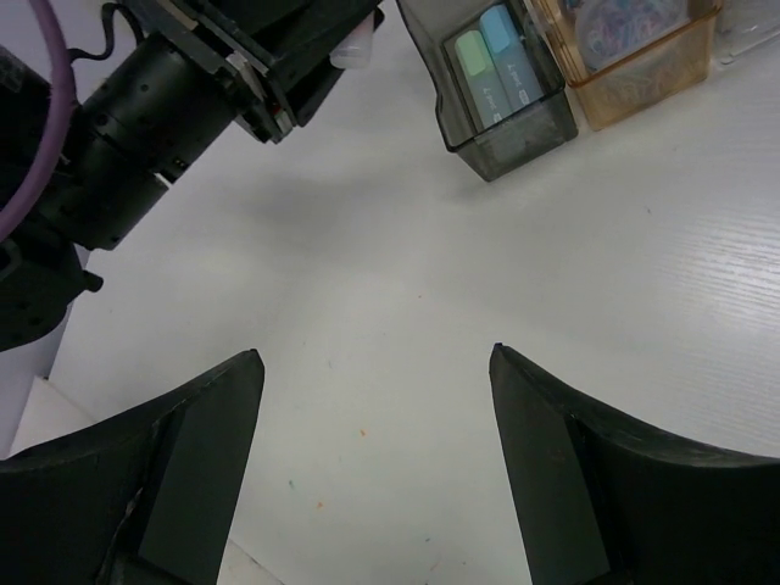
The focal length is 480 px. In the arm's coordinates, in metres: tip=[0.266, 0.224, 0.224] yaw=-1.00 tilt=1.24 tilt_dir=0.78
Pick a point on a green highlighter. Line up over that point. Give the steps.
Green highlighter: pixel (483, 79)
Where the gripper would land: (548, 403)
Gap right in the picture ≈ -0.015 m
Gap up in the picture ≈ 0.239 m
Picture right, in the arm's axes = (cos(yaw), sin(yaw)) = (cos(-1.00), sin(-1.00)) = (0.540, -0.841)
Picture up, in the arm's axes = (-sin(yaw), cos(yaw)) = (0.841, 0.540)
Move = gap right × picture right + gap up × picture up = -0.015 × (0.540, -0.841) + 0.239 × (0.841, 0.540) = (0.193, 0.142) m
New position = tip + move = (0.266, 0.224) + (0.193, 0.142) = (0.459, 0.366) m
Distance to move = √(0.193² + 0.142²) = 0.240 m
Lined up before moving (within 0.02 m)? 0.240 ≥ 0.02, so no
